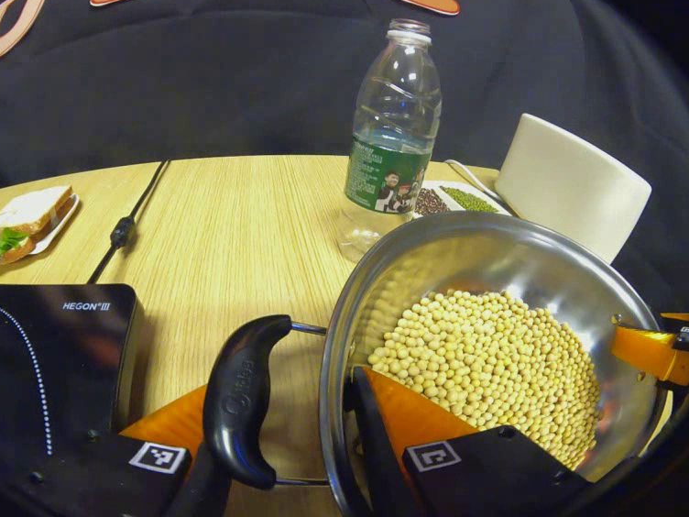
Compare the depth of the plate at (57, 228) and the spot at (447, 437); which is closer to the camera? the spot at (447, 437)
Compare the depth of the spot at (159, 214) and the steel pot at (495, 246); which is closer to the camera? the steel pot at (495, 246)
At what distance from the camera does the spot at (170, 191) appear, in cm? 29.9 cm
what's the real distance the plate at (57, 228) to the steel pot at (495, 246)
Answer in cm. 42.5 cm
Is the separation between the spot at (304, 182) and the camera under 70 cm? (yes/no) yes
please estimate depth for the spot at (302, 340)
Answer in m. 0.190 m
